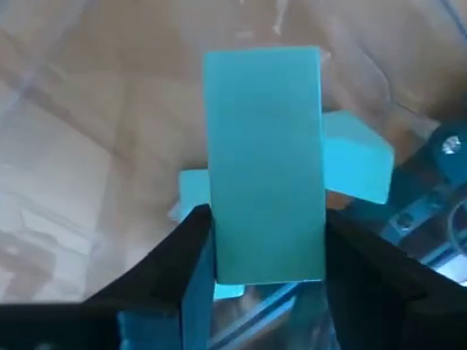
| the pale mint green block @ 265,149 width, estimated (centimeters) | 3 |
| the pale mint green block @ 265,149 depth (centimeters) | 9 |
